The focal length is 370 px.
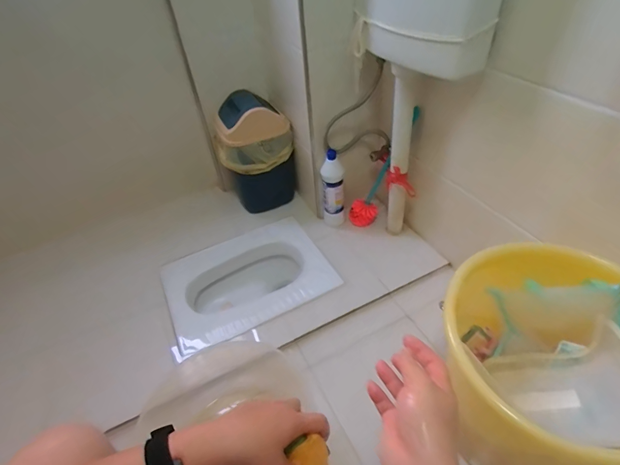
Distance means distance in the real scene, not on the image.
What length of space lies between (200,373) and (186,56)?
0.994 metres

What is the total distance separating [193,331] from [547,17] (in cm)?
108.2

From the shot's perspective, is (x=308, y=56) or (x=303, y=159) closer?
(x=308, y=56)

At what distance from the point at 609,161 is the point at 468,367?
1.496 ft

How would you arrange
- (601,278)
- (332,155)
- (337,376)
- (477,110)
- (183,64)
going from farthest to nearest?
(183,64) > (332,155) > (337,376) > (477,110) > (601,278)

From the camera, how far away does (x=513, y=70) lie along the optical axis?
699 mm

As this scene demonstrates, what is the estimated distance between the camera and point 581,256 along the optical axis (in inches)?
24.79

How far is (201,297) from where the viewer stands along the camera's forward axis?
3.813 ft

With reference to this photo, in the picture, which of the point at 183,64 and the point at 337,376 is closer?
the point at 337,376

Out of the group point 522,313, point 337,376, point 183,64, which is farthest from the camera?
point 183,64

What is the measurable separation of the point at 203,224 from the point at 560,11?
4.326ft

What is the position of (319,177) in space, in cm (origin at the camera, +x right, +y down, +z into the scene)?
(3.0, -17.3, 115.7)

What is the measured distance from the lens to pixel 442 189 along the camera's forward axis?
103.5 centimetres

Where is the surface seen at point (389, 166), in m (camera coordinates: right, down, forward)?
(0.233, -0.194, 1.077)

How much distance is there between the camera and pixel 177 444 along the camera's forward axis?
1.132ft

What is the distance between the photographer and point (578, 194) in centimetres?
74.9

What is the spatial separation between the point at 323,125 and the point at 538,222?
597 millimetres

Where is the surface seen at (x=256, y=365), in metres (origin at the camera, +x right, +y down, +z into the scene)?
(-0.133, 0.332, 0.918)

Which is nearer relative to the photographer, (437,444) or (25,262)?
(437,444)

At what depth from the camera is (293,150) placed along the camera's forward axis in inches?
49.02

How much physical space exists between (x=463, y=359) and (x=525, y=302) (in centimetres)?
24.2

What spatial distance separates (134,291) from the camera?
1.010 m

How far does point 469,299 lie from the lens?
70.7 centimetres
